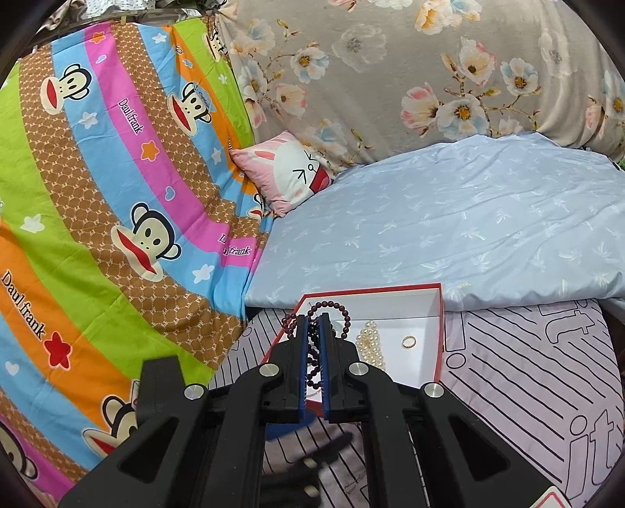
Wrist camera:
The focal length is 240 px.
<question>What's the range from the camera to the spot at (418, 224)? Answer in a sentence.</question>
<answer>Looking through the camera, the spot at (418, 224) is about 19.3 inches away.</answer>
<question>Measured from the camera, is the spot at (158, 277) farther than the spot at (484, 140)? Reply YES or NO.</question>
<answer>NO.</answer>
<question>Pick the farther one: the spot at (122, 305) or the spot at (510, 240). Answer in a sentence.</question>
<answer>Seen from the camera, of the spot at (122, 305) and the spot at (510, 240) the further one is the spot at (122, 305).</answer>
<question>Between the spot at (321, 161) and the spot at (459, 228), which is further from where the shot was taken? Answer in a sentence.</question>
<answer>From the camera's viewpoint, the farther of the spot at (459, 228) and the spot at (321, 161) is the spot at (321, 161).</answer>
